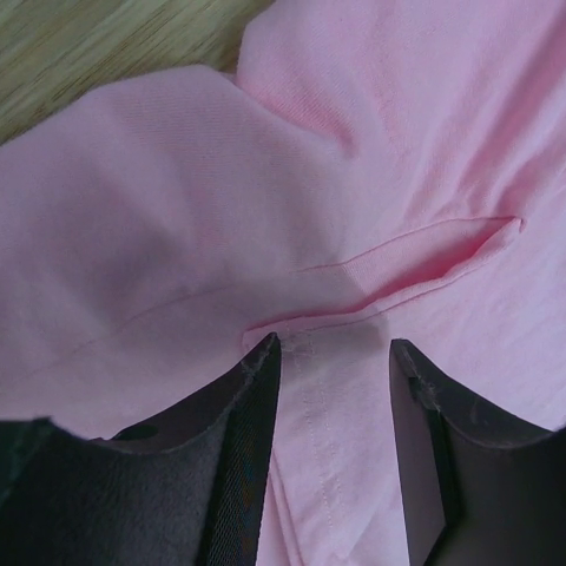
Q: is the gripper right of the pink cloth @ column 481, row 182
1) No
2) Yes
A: 1) No
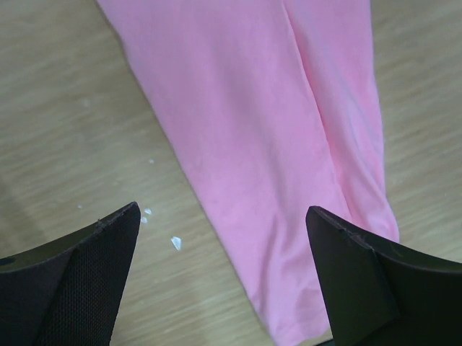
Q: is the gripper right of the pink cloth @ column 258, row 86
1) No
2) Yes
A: 1) No
